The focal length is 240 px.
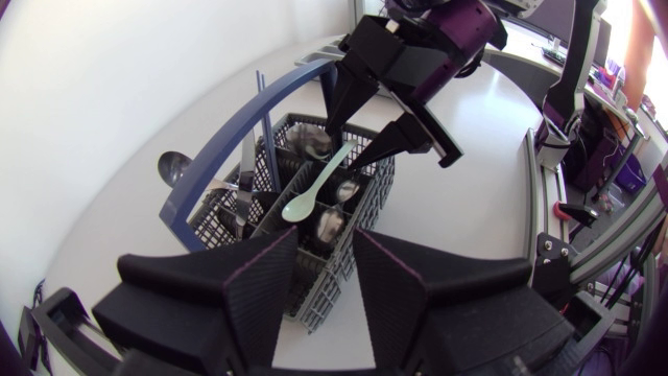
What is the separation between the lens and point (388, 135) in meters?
0.198

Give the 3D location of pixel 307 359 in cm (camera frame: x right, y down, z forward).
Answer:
(-2.0, 22.0, 21.0)

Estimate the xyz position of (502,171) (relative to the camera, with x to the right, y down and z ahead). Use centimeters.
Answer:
(33.4, 0.3, 35.2)

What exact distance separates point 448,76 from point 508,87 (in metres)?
0.654

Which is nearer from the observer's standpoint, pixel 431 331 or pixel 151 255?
pixel 431 331

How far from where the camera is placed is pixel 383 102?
20.40 inches

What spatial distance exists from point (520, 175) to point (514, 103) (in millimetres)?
297

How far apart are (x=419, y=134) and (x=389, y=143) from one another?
28 millimetres

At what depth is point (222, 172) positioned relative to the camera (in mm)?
427

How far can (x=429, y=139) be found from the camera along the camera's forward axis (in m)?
0.179

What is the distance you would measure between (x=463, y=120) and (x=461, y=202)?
0.227 m

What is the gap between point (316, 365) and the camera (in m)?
0.205

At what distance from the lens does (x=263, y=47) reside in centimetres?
81.3

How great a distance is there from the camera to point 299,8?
87.1 cm

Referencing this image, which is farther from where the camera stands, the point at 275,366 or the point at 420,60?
the point at 275,366

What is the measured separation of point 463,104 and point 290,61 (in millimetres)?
567

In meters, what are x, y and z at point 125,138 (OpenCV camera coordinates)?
(-0.555, -0.089, 0.486)

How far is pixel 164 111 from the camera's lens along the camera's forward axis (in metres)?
0.576

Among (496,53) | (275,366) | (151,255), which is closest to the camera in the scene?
(275,366)

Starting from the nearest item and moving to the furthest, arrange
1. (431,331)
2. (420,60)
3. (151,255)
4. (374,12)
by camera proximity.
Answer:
(431,331)
(420,60)
(151,255)
(374,12)

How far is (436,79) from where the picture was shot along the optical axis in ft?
0.548

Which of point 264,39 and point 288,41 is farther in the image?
point 288,41

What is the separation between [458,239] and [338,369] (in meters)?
0.234
